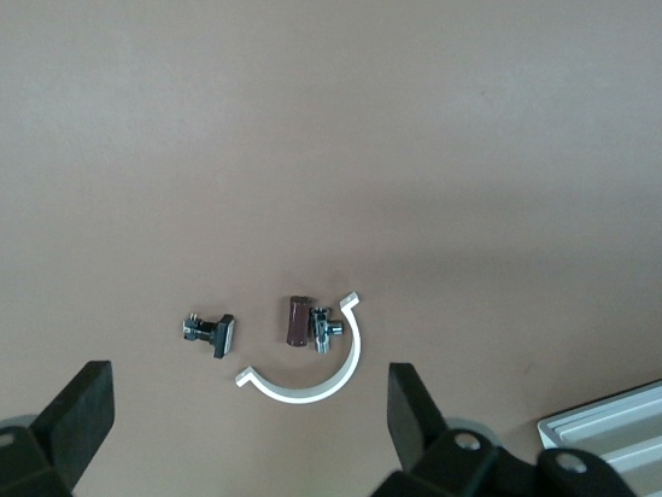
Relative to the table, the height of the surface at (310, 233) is 0.0 inches.
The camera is 23.7 inches above the table.
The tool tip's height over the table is 17.7 inches.
